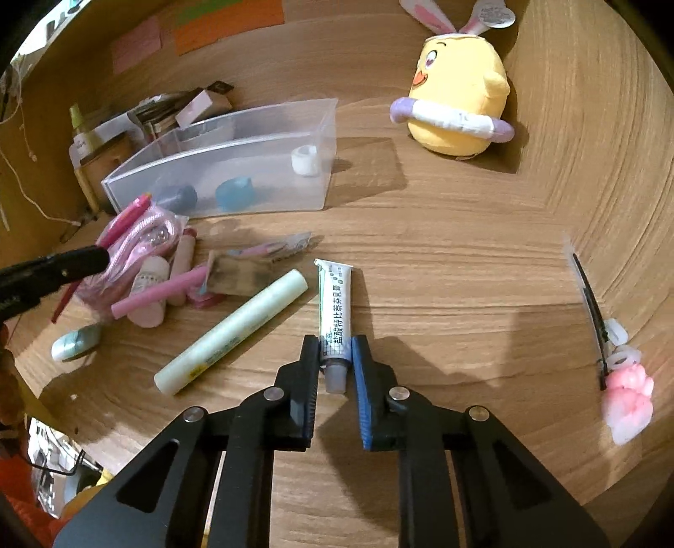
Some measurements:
Operator: need distance the little white ointment tube at 336,312 to the green pen-like stick at 232,333
No need to be exact. Tell me briefly.
Robot: Around 6 cm.
Operator: how far away is the little white ointment tube at 336,312 from the camera in this shot
No need to be exact. Answer in a sentence.
Robot: I'd estimate 13 cm.
Operator: Determine whether the point at 196,376 is located at a distance greater than 5.6 cm from the camera. Yes or no?
Robot: Yes
Operator: Check the photo: how much farther is the point at 208,190 than the green pen-like stick at 232,333? No need to be exact. Tell me briefly.
Robot: 8 cm.
Operator: Now find how far the point at 196,376 is from the point at 208,190. No need to be exact. Tell me briefly.
Robot: Just about 17 cm.
Operator: Distance, the point at 456,284 to the point at 309,330? No need to be exact. Tell me briefly.
Robot: Straight line: 10 cm.
Operator: The point at 546,232 closer than 10 cm to the lens? Yes or no?
Robot: No
